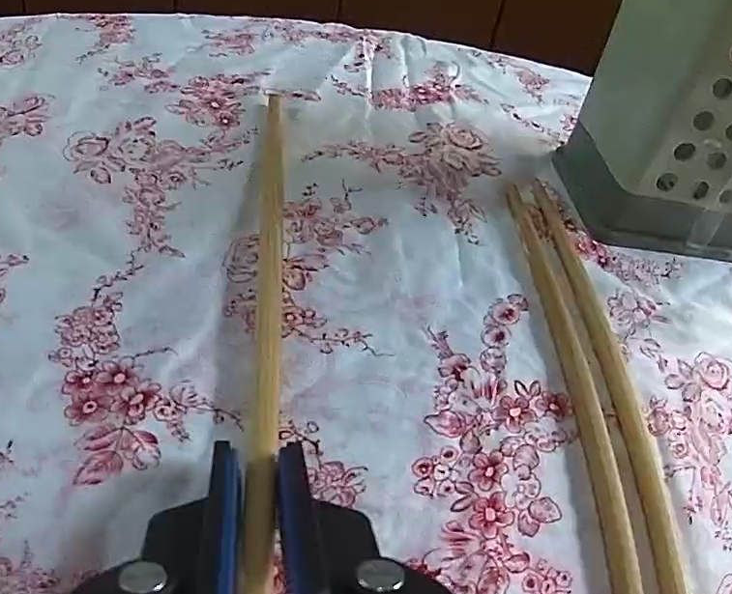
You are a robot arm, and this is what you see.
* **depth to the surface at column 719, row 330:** 19.7 cm
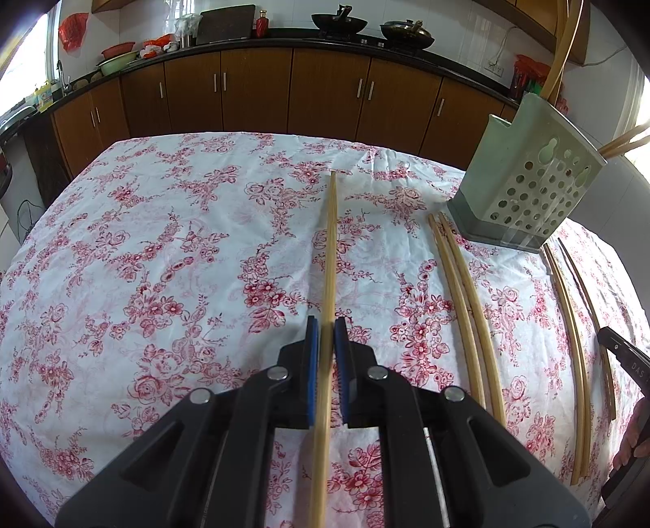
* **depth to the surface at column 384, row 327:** 13.6 cm
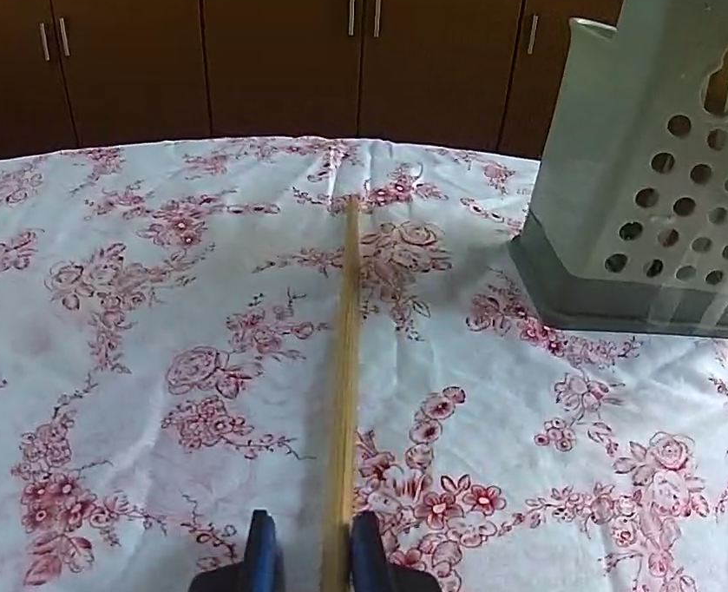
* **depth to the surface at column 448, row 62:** 123.1 cm
